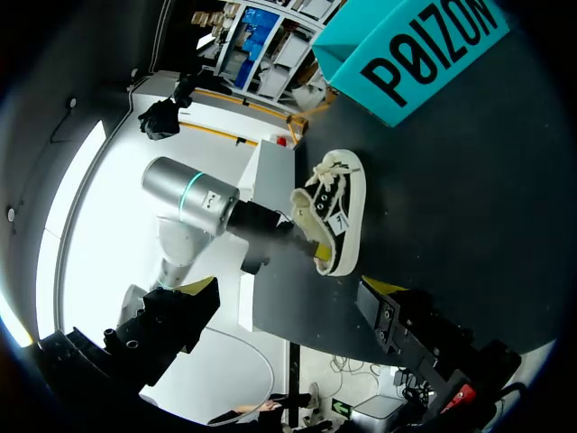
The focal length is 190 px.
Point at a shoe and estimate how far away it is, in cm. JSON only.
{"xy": [329, 205], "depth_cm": 32.3}
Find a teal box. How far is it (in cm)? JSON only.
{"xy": [401, 68], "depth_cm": 18.2}
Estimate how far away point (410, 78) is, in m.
0.19
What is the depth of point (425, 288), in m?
0.19
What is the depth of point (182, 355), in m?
1.10
